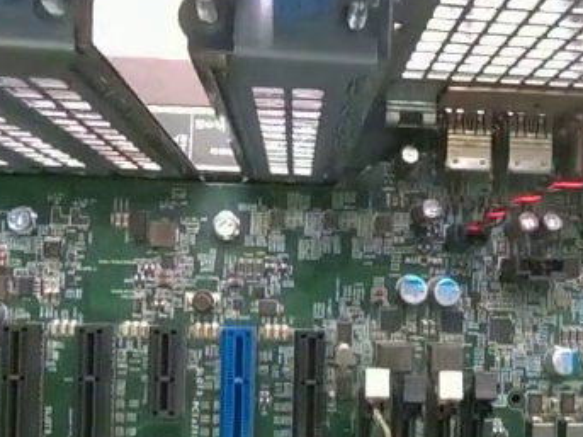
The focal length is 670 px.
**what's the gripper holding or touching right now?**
I can't see it holding or touching anything; only dark perforated metal parts show along the top.

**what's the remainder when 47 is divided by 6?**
The remainder is 5, since 6 times 7 is 42.

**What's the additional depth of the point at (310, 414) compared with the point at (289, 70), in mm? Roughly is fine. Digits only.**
86

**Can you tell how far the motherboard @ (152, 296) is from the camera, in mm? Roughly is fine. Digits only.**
199

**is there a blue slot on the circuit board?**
Yes, near the bottom.

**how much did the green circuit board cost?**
Can't tell from the photo.

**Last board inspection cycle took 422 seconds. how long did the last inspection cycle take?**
422 seconds.

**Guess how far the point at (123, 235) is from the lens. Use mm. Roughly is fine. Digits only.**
201

